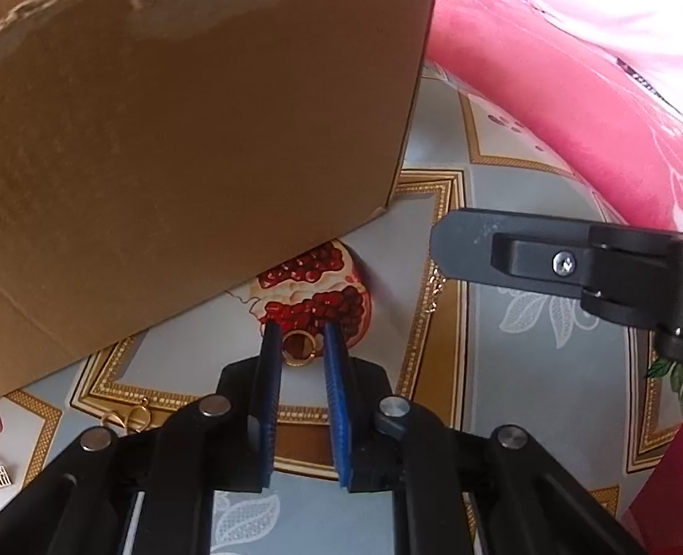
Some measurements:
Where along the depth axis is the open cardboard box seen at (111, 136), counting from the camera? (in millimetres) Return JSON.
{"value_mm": 65}

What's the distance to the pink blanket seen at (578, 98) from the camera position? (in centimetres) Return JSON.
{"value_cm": 21.0}

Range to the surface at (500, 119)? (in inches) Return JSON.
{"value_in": 7.5}

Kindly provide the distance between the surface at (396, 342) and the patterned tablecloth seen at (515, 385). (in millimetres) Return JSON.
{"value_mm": 48}

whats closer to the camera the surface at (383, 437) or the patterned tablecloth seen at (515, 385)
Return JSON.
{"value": "surface at (383, 437)"}

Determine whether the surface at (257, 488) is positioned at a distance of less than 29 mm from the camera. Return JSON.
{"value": false}

